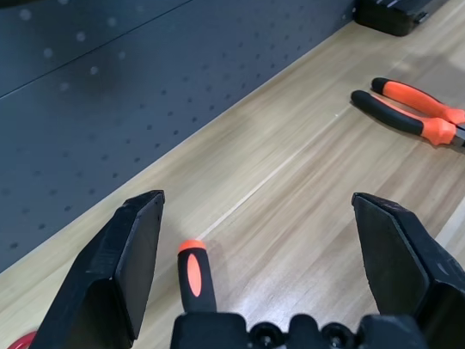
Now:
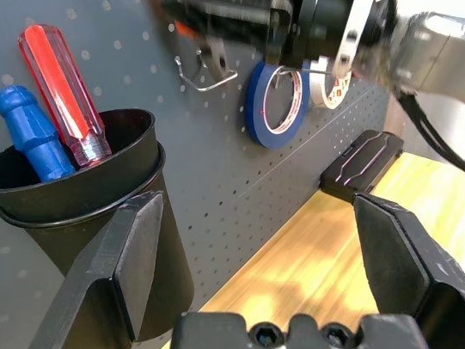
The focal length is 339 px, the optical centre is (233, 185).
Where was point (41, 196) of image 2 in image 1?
out of view
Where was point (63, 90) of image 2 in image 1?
out of view
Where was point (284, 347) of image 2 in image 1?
on the gripper
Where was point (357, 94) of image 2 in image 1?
out of view
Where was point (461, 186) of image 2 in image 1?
out of view
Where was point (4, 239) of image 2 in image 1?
out of view
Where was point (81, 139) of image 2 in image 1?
out of view
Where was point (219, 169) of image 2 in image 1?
out of view
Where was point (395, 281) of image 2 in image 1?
on the gripper
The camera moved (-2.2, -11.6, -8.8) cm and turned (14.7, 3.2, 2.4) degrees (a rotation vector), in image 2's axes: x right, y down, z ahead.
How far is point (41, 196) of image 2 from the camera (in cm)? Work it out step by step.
Same point in image 1: out of view, so can't triangulate
Depth ≈ 13.6 cm
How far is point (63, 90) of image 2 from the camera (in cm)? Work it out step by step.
Same point in image 1: out of view, so can't triangulate
Depth ≈ 18.1 cm
